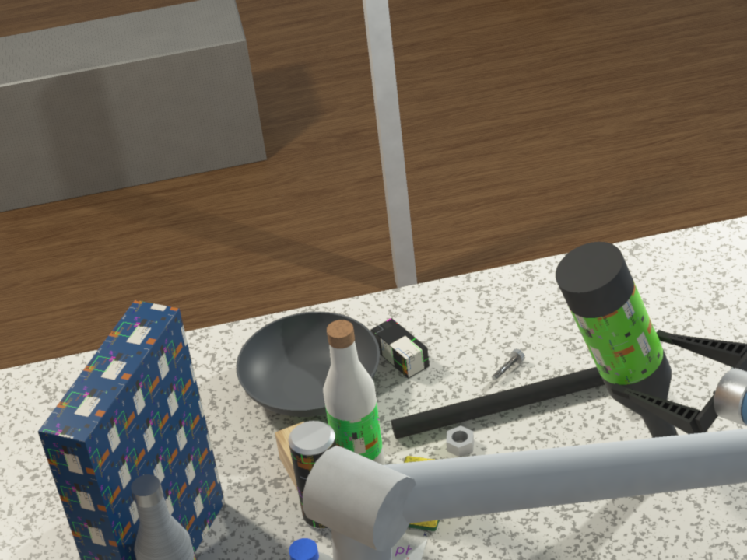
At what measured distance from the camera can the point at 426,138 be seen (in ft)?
13.14

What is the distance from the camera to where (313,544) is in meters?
1.61

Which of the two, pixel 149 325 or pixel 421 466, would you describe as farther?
pixel 149 325

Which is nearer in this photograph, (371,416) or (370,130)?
(371,416)

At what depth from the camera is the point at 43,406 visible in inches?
79.67

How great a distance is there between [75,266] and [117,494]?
219.6cm

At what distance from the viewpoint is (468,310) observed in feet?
6.85

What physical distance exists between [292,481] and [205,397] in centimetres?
19.9

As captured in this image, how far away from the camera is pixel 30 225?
3880 mm

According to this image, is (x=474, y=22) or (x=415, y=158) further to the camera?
(x=474, y=22)

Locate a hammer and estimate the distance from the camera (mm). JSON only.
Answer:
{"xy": [496, 402], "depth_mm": 1916}

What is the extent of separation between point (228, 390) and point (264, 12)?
274.7cm

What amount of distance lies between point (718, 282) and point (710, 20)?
2.39 metres

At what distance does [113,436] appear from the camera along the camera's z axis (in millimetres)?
1572

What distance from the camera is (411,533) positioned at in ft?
5.89

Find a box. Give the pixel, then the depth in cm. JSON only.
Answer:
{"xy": [133, 436], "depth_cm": 161.3}

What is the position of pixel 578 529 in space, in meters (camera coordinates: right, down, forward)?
(0.236, 0.287, 1.777)

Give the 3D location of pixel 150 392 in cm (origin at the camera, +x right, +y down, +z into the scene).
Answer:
(-23.6, 11.9, 163.2)

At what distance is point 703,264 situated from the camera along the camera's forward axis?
2.11m
